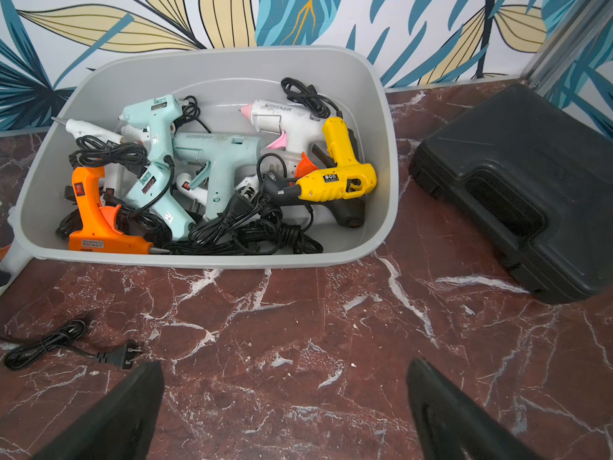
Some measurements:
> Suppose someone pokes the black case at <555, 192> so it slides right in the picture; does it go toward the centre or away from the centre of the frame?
away from the centre
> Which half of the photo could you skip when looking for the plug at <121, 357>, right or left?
right
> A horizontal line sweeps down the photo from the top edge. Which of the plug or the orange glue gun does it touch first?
the orange glue gun
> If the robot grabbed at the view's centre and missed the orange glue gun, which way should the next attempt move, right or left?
left
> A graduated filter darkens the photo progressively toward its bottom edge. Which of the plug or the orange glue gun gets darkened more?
the plug
